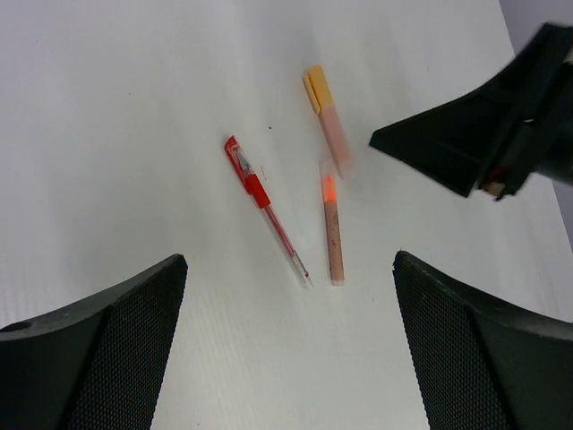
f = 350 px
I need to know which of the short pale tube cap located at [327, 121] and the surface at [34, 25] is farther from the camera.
the short pale tube cap located at [327, 121]
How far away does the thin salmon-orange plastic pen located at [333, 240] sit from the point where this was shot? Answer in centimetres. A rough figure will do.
33 centimetres
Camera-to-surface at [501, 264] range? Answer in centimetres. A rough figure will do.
49 centimetres
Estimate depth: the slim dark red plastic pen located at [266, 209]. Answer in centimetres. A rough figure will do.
30 centimetres
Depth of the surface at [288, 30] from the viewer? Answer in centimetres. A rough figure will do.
36 centimetres
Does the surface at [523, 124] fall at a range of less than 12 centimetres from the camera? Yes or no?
no
